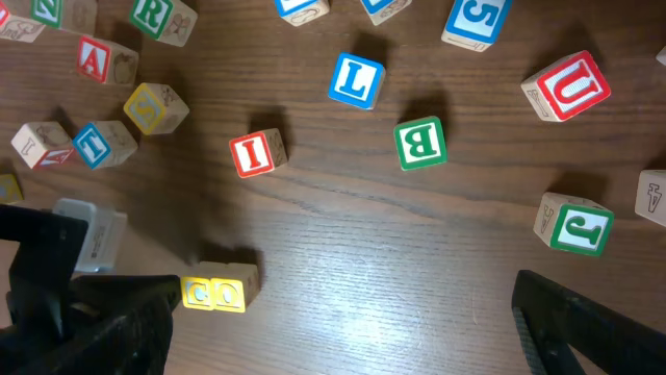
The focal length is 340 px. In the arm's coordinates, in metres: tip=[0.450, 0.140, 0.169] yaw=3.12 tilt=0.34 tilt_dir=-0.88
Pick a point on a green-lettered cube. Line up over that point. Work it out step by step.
Green-lettered cube: at (419, 133)
Spot straight below the gripper: (381, 193)
Gap right in the picture ~ 0.026 m
Gap up in the picture ~ 0.048 m
Picture right, in the arm's axes = (cos(yaw), sin(yaw)) = (cos(3.12), sin(3.12)) = (-1.000, 0.022)
Picture up, in the arm's axes = (-sin(yaw), cos(yaw)) = (-0.022, -1.000)
Move = gap right * picture right + gap up * picture up = 0.026 * (-1.000, 0.022) + 0.048 * (-0.022, -1.000) = (-0.027, -0.047) m
New position = tip + move = (0.450, 0.140) + (-0.027, -0.047) = (0.423, 0.093) m
Distance to move = sqrt((-0.027)**2 + (-0.047)**2) = 0.054 m
Already lined up (within 0.02 m)? 0.054 >= 0.02, so no
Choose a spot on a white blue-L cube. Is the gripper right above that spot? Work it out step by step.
White blue-L cube: at (357, 81)
Spot straight below the gripper: (381, 193)
Gap right in the picture ~ -0.016 m
Gap up in the picture ~ 0.081 m
Picture right, in the arm's axes = (cos(yaw), sin(yaw)) = (cos(3.12), sin(3.12)) = (-1.000, 0.022)
Picture up, in the arm's axes = (-sin(yaw), cos(yaw)) = (-0.022, -1.000)
Move = gap right * picture right + gap up * picture up = -0.016 * (-1.000, 0.022) + 0.081 * (-0.022, -1.000) = (0.014, -0.081) m
New position = tip + move = (0.450, 0.140) + (0.014, -0.081) = (0.464, 0.059) m
Distance to move = sqrt(0.014**2 + (-0.081)**2) = 0.082 m
Lined up (within 0.02 m)? 0.082 >= 0.02, so no
